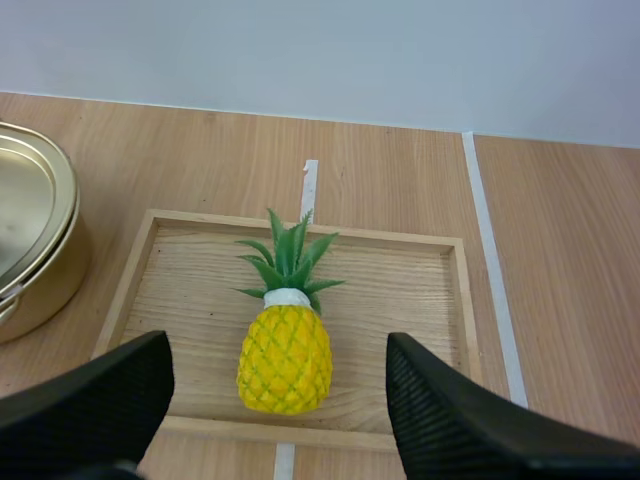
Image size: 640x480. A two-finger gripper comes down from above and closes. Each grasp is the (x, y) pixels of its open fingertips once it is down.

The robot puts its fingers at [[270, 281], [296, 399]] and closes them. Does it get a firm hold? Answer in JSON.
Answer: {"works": false, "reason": "too_narrow"}

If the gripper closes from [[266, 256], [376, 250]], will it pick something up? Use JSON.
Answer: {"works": false, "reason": "off_balance"}

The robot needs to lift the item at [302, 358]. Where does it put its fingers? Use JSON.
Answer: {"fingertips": [[237, 318], [335, 312]]}

